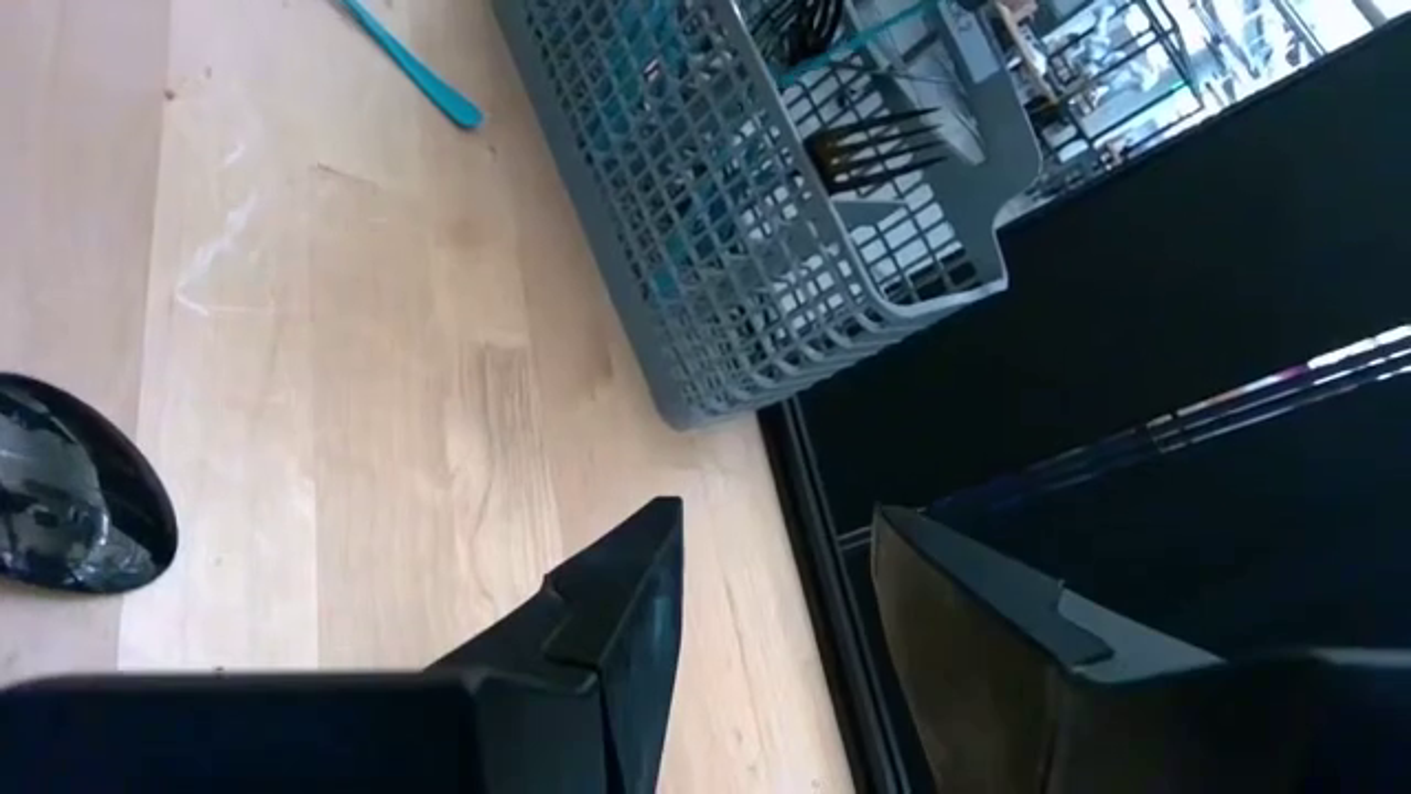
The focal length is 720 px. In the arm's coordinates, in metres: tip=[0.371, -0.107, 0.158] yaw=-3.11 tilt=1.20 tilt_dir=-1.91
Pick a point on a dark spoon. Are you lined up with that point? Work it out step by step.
Dark spoon: pixel (84, 506)
Spot straight below the gripper: (339, 731)
Error right in the picture ≈ -0.081 m
Error up in the picture ≈ 0.034 m
Picture right, in the arm's axes = (cos(yaw), sin(yaw)) = (cos(-3.11), sin(-3.11)) = (-1.000, -0.032)
Picture up, in the arm's axes = (-sin(yaw), cos(yaw)) = (0.032, -1.000)
Move = error right × picture right + error up × picture up = -0.081 × (-1.000, -0.032) + 0.034 × (0.032, -1.000) = (0.082, -0.031) m
New position = tip + move = (0.371, -0.107) + (0.082, -0.031) = (0.453, -0.138) m
Distance to move = √(0.082² + (-0.031)²) = 0.088 m
Lined up (within 0.02 m)? 0.088 ≥ 0.02, so no
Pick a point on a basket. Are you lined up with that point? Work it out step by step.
Basket: pixel (772, 276)
Spot straight below the gripper: (339, 731)
Error right in the picture ≈ 0.093 m
Error up in the picture ≈ 0.193 m
Picture right, in the arm's axes = (cos(yaw), sin(yaw)) = (cos(-3.11), sin(-3.11)) = (-1.000, -0.032)
Picture up, in the arm's axes = (-sin(yaw), cos(yaw)) = (0.032, -1.000)
Move = error right × picture right + error up × picture up = 0.093 × (-1.000, -0.032) + 0.193 × (0.032, -1.000) = (-0.087, -0.196) m
New position = tip + move = (0.371, -0.107) + (-0.087, -0.196) = (0.284, -0.303) m
Distance to move = √((-0.087)² + (-0.196)²) = 0.214 m
Lined up (within 0.02 m)? 0.214 ≥ 0.02, so no
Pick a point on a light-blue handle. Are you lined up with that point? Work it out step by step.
Light-blue handle: pixel (457, 109)
Spot straight below the gripper: (339, 731)
Error right in the picture ≈ -0.041 m, ignoring height (the point only appears right of the landing spot because of the viewpoint)
Error up in the picture ≈ 0.272 m
Picture right, in the arm's axes = (cos(yaw), sin(yaw)) = (cos(-3.11), sin(-3.11)) = (-1.000, -0.032)
Picture up, in the arm's axes = (-sin(yaw), cos(yaw)) = (0.032, -1.000)
Move = error right × picture right + error up × picture up = -0.041 × (-1.000, -0.032) + 0.272 × (0.032, -1.000) = (0.050, -0.271) m
New position = tip + move = (0.371, -0.107) + (0.050, -0.271) = (0.421, -0.378) m
Distance to move = √(0.050² + (-0.271)²) = 0.276 m
Lined up (within 0.02 m)? 0.276 ≥ 0.02, so no
